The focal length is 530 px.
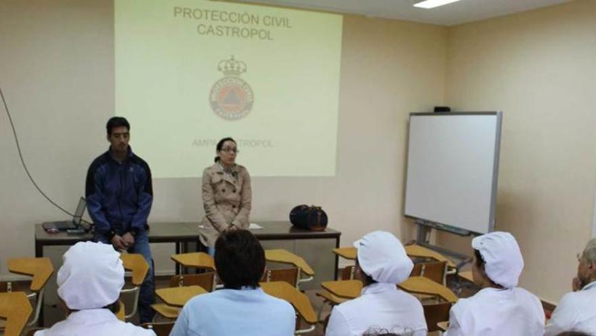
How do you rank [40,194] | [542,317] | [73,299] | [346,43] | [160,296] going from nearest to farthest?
1. [73,299]
2. [542,317]
3. [160,296]
4. [40,194]
5. [346,43]

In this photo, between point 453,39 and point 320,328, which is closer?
point 320,328

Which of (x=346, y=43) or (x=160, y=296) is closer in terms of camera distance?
(x=160, y=296)

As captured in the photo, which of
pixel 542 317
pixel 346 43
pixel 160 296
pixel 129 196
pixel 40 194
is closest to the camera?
pixel 542 317

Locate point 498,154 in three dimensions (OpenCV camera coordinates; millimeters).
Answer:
(1938, -131, 5094)

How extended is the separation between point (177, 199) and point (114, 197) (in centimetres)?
130

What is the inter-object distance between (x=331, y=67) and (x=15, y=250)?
3.64 m

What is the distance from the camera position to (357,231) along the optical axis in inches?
243

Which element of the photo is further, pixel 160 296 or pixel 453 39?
pixel 453 39

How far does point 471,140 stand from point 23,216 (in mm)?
4359

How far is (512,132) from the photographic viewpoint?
5535 mm

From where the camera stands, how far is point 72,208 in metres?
4.95

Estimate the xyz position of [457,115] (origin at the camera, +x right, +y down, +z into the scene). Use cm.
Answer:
(168, -56, 556)

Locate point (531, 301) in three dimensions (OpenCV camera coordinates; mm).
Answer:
(998, 569, 2250)

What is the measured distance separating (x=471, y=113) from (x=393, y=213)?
161cm

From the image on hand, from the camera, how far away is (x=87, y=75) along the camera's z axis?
489 centimetres

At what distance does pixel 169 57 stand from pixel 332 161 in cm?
210

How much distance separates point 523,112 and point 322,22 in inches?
90.7

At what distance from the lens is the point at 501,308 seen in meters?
2.16

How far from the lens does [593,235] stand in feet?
15.1

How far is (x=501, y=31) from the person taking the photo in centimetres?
567

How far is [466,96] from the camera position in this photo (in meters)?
6.14

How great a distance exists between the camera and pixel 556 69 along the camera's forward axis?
5023 millimetres
